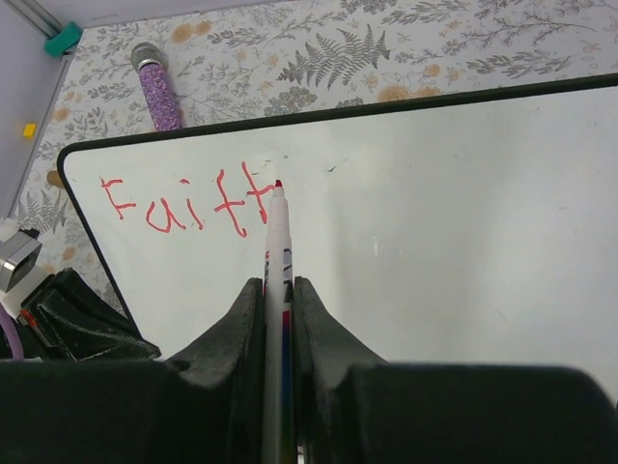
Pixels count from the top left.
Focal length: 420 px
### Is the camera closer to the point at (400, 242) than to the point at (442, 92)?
Yes

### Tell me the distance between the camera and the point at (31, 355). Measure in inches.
Roughly 15.1 in.

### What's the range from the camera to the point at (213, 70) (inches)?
Its depth is about 25.1 in.

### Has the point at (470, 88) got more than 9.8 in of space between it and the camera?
Yes

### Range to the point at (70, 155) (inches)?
It's 12.8 in away.

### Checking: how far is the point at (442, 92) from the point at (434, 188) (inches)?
That's roughly 11.4 in.

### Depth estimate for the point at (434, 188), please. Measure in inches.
Approximately 10.9 in.

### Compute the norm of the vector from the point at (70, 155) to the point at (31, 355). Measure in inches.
About 8.1 in.

